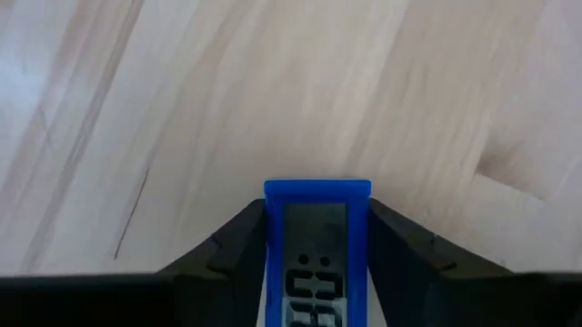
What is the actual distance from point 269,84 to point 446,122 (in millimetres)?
63

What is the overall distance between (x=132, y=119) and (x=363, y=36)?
3.43 inches

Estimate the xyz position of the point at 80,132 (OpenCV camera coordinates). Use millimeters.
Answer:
(-76, -11, 106)

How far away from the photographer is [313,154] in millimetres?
104

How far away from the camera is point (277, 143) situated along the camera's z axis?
104 millimetres

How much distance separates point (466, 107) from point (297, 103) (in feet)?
0.195

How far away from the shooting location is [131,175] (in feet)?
0.346

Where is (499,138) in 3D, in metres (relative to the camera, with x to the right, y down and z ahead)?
(0.074, -0.008, 0.103)

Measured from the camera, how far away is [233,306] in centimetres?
6.2

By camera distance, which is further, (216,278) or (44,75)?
(44,75)

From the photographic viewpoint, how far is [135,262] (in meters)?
0.106

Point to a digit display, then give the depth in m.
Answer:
[316, 239], 0.095 m

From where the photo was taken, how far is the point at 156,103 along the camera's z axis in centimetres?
10.5

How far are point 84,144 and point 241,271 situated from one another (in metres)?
0.081

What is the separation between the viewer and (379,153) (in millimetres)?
104

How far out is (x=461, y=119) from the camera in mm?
103

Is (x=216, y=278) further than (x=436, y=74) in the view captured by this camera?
No
